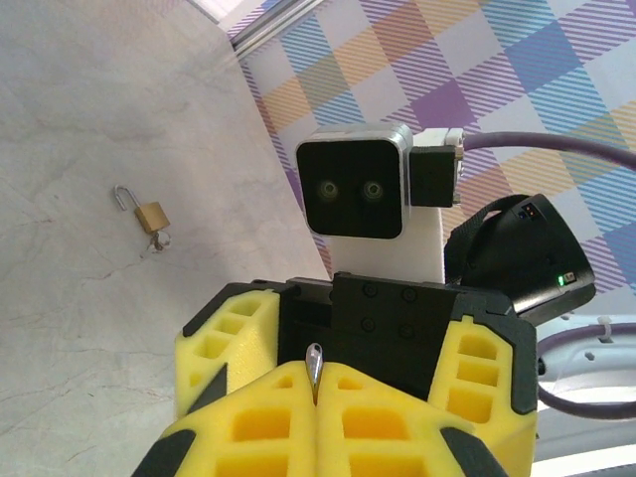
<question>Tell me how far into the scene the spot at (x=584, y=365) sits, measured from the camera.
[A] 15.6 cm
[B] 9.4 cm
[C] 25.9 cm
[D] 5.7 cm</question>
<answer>C</answer>
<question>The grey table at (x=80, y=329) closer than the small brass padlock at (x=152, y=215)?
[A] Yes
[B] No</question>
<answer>A</answer>
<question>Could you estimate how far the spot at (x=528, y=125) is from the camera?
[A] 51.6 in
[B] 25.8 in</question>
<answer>B</answer>
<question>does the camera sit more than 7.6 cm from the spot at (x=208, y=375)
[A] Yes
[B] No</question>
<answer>A</answer>
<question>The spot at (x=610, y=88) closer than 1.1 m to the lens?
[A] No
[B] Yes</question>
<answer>B</answer>
